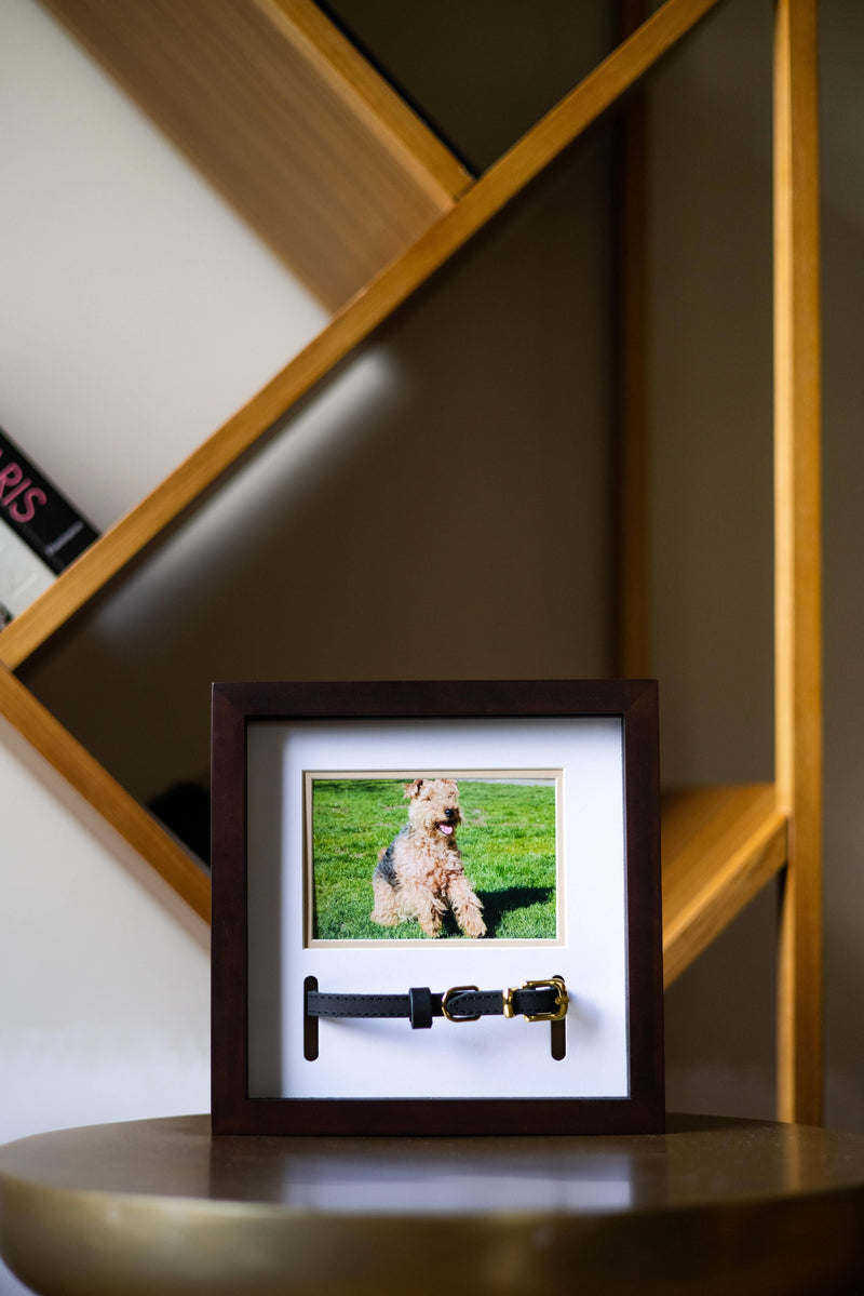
* **width (the framed photograph @ (434,910)):** 26.8 centimetres
* **width of the dark wood picture frame @ (434,708):** 26.0 centimetres
* **Euclidean the dark wood picture frame @ (434,708)–the framed photograph @ (434,910):** 11.8 centimetres
